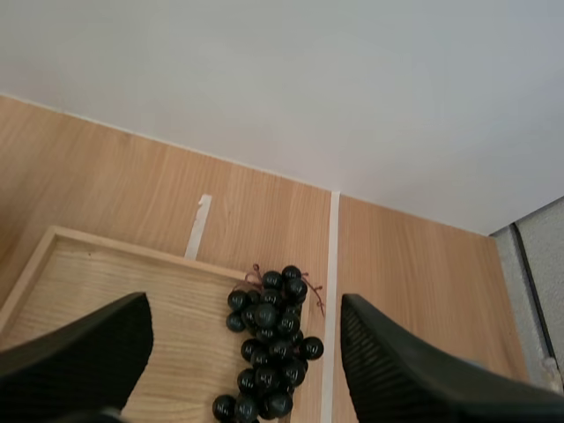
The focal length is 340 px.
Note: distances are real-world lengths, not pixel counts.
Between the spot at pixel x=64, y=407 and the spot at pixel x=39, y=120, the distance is 419 mm.
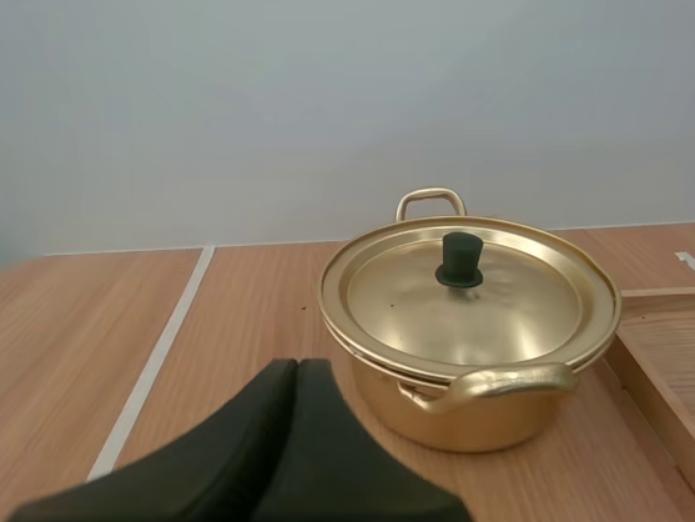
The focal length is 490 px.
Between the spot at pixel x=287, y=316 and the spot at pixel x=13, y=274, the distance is 296 mm.
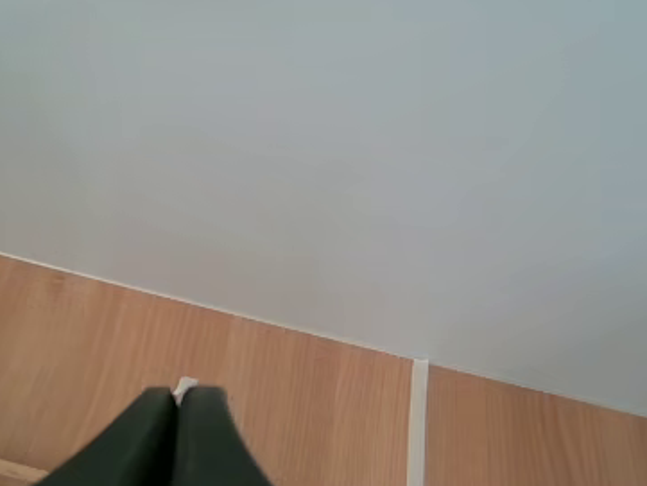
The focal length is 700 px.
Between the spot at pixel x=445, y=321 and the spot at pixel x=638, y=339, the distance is 122 mm.
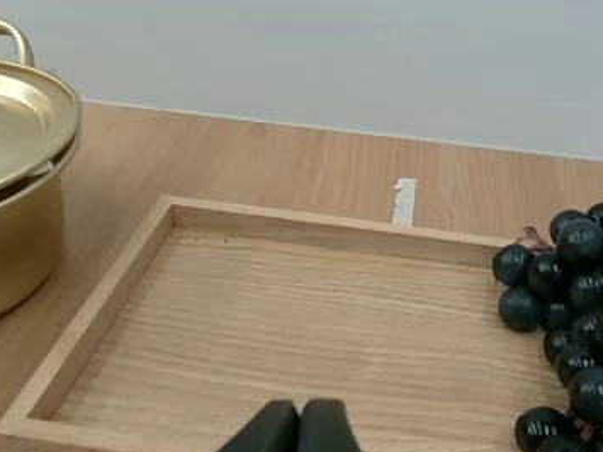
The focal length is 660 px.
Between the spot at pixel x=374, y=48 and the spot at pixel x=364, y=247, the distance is 168 mm.
